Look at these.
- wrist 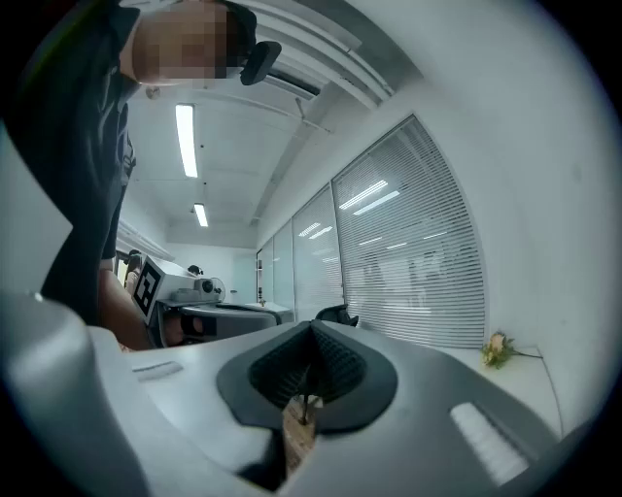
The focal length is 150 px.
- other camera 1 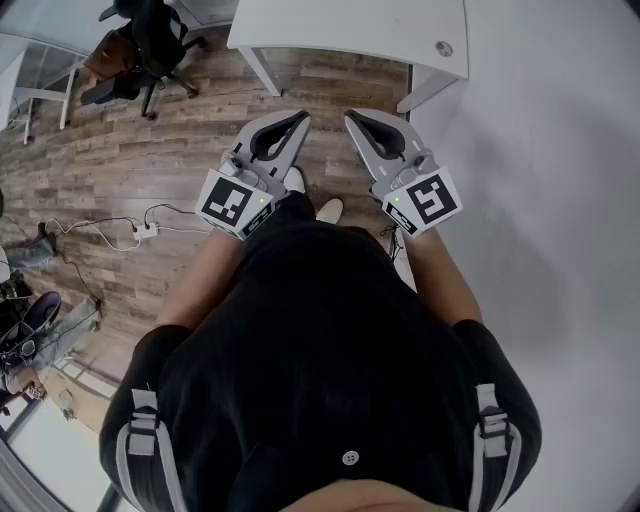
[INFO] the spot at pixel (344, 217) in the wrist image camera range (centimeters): 143.1
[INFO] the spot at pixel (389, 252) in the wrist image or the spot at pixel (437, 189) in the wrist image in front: spot at pixel (437, 189) in the wrist image
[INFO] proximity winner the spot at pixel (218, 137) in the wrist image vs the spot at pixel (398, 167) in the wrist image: spot at pixel (398, 167) in the wrist image
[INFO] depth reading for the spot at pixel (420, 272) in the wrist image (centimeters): 79.6
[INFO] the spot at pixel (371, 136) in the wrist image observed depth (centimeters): 112.3
